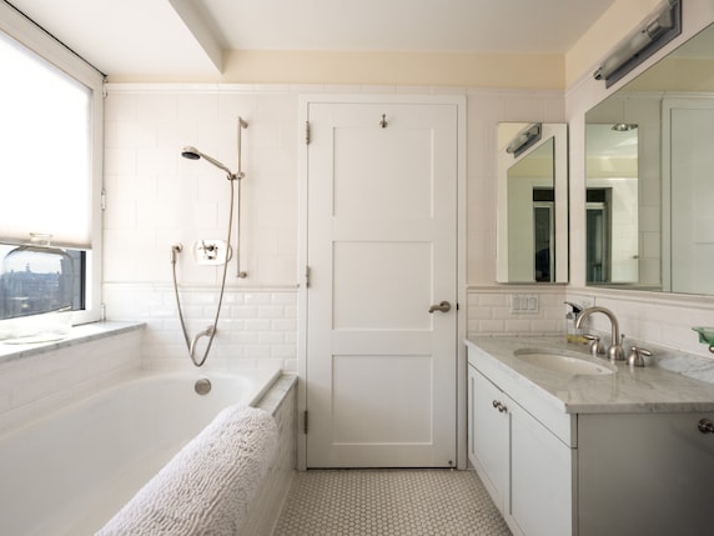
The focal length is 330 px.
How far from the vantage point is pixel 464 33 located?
184cm

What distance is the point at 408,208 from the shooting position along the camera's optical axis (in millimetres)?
1979

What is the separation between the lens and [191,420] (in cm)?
185

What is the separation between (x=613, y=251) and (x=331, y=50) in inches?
76.3

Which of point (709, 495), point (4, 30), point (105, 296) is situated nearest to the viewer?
point (709, 495)

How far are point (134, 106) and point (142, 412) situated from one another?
5.79 ft

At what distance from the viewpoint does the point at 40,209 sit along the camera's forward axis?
1.68 meters

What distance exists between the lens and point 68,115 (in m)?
1.84

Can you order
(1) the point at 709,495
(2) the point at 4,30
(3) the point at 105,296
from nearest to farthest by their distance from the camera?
(1) the point at 709,495, (2) the point at 4,30, (3) the point at 105,296

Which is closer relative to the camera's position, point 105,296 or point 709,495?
point 709,495

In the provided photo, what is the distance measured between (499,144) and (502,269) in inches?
30.0

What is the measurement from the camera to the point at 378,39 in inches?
74.9

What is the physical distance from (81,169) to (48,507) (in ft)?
5.40

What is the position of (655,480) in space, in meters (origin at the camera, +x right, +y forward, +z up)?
(0.92, 0.99, -0.66)

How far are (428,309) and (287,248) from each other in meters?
0.93

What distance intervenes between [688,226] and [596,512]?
3.56ft

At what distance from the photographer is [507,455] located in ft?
4.65

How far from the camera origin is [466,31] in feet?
6.02

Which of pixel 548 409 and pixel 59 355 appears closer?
pixel 548 409

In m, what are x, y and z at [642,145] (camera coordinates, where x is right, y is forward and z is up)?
(1.27, 1.43, 0.54)

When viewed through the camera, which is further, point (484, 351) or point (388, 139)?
point (388, 139)

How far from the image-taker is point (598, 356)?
4.98 feet

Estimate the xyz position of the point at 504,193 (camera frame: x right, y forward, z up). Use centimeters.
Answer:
(90, 197, 45)
